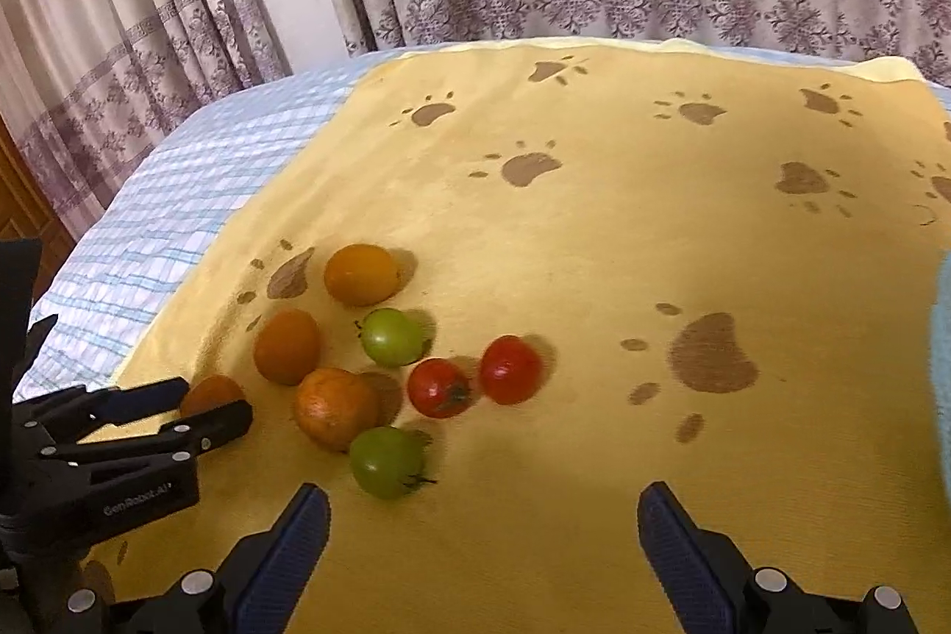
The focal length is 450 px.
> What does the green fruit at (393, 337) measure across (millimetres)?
It measures about 32 millimetres.
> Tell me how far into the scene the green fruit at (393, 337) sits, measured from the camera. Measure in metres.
Around 0.210 metres.
